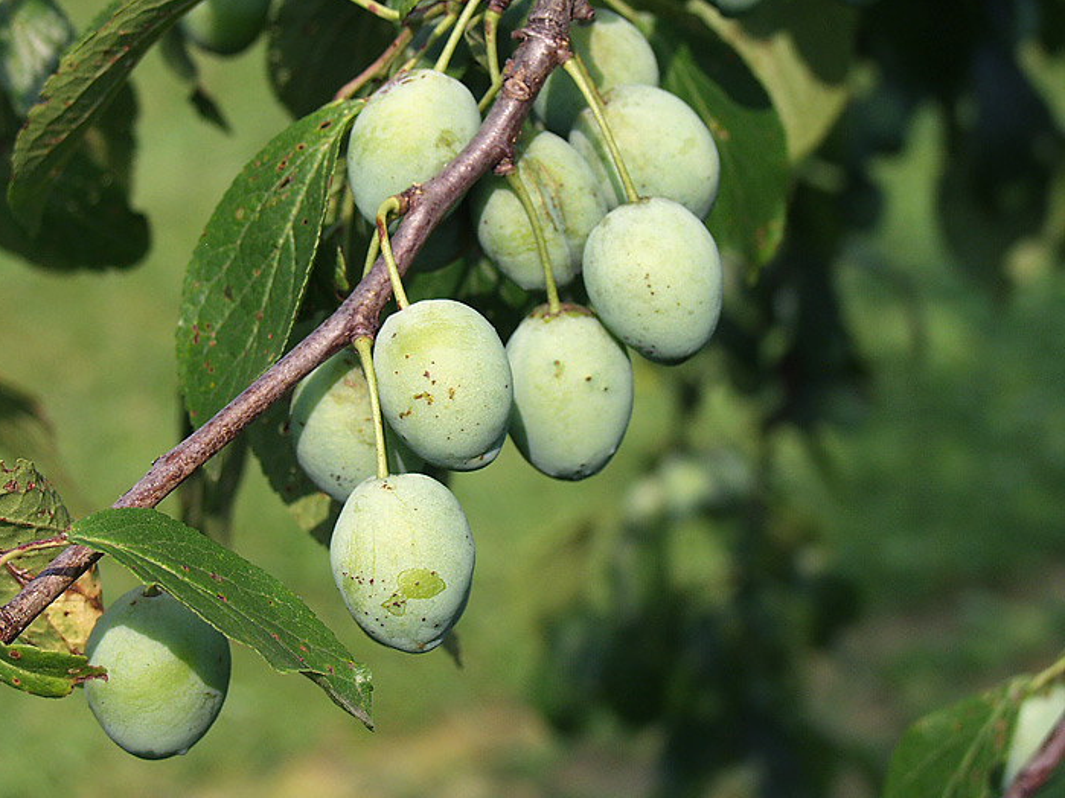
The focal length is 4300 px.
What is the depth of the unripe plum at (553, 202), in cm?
87.2
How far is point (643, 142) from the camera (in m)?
0.881
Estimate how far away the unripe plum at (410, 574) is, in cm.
83.4
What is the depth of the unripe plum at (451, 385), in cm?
83.7
